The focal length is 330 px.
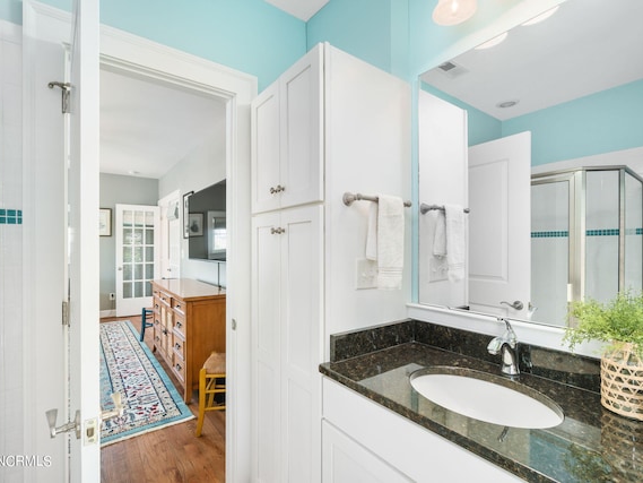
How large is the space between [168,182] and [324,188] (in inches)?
206

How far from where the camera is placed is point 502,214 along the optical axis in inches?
51.5

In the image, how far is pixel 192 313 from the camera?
9.00 ft

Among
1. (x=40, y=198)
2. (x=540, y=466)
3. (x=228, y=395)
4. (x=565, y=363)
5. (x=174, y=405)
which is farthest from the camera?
(x=174, y=405)

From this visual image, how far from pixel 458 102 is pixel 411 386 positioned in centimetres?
117

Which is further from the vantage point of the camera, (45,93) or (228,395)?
(228,395)

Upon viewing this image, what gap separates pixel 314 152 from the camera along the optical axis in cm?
125

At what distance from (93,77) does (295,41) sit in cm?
164

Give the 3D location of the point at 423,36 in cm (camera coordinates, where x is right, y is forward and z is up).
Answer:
(47, 152, 94)

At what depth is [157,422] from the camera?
2393mm

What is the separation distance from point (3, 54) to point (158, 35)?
0.59 m

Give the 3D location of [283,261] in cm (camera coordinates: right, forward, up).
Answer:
(-17, 145, -9)

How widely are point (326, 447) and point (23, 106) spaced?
1.73 m

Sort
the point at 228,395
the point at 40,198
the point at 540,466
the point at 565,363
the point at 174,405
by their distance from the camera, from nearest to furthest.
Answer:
the point at 540,466 → the point at 565,363 → the point at 40,198 → the point at 228,395 → the point at 174,405

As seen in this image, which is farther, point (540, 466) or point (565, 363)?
point (565, 363)

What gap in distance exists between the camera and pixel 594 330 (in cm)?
89

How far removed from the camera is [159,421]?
2.41 m

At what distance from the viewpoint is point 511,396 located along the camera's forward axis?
3.47 ft

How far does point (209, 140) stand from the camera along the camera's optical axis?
3950mm

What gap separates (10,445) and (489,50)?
242 cm

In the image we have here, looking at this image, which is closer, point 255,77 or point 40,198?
point 40,198

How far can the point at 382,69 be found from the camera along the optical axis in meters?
1.54

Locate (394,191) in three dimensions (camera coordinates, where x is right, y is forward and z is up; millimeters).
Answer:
(329, 1478, 224)
